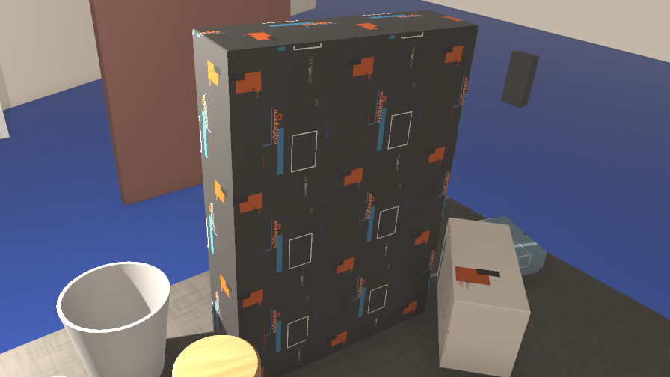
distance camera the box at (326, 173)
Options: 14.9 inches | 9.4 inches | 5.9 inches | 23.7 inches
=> 14.9 inches
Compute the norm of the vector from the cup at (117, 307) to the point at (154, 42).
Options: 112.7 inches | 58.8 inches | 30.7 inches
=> 58.8 inches
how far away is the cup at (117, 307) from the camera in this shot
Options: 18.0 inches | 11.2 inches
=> 18.0 inches
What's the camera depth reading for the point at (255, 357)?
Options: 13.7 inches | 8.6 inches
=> 13.7 inches
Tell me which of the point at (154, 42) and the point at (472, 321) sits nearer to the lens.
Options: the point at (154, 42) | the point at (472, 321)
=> the point at (472, 321)
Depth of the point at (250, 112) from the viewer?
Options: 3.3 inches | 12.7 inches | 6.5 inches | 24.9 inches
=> 12.7 inches
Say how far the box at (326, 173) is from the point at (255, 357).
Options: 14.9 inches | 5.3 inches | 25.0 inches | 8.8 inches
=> 5.3 inches
